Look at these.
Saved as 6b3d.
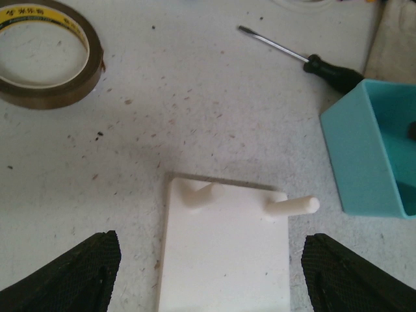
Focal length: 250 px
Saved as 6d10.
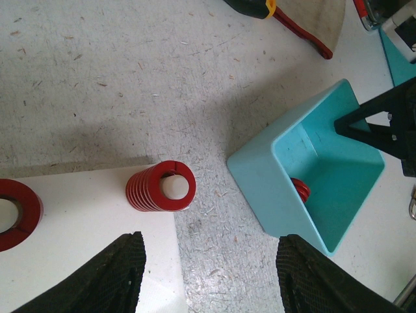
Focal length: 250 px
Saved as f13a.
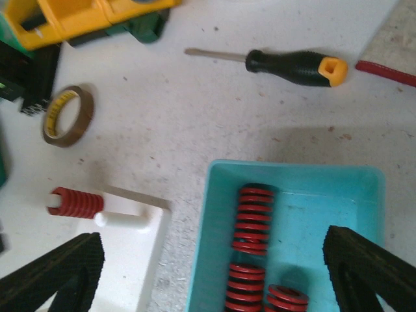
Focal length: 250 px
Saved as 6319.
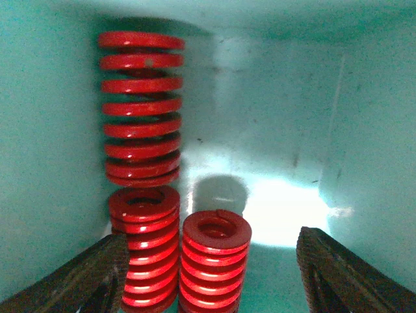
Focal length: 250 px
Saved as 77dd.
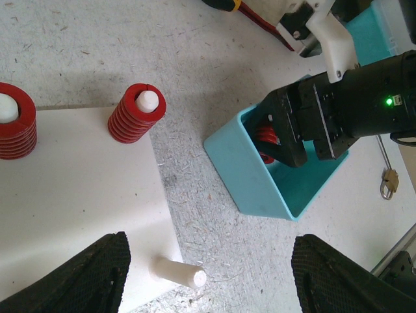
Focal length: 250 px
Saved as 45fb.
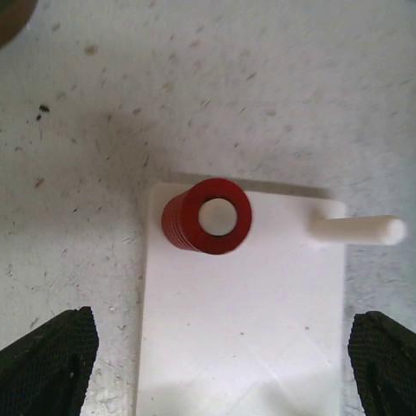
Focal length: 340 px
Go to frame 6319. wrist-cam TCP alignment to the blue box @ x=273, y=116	Right by 28 mm / up by 38 mm.
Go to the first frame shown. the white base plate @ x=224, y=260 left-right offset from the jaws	Right by 9 mm.
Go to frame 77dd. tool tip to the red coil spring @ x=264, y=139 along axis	156 mm.
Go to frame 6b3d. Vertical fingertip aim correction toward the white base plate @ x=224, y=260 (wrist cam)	Down.
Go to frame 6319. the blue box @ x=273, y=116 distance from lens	110 mm.
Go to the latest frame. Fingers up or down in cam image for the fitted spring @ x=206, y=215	Up.
